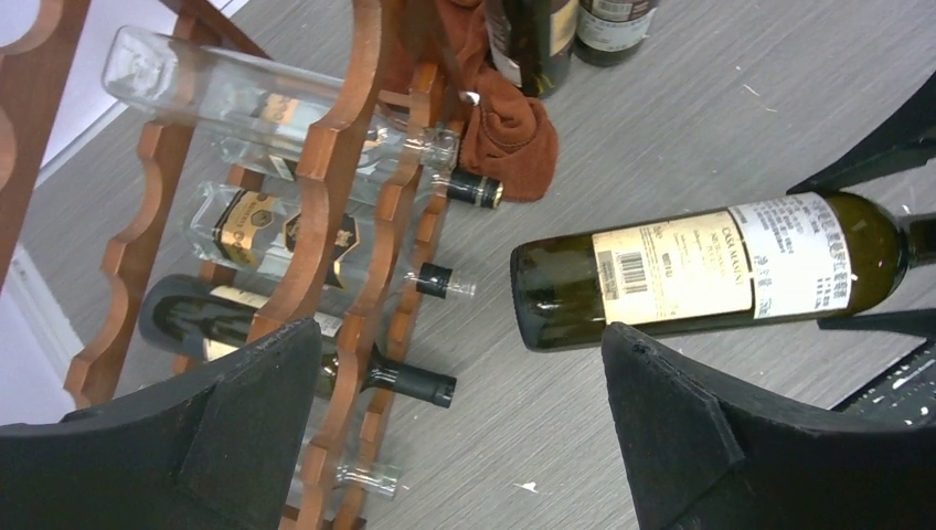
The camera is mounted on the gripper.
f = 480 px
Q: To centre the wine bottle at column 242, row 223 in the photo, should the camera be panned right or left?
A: left
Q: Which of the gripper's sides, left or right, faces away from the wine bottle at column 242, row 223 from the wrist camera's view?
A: right
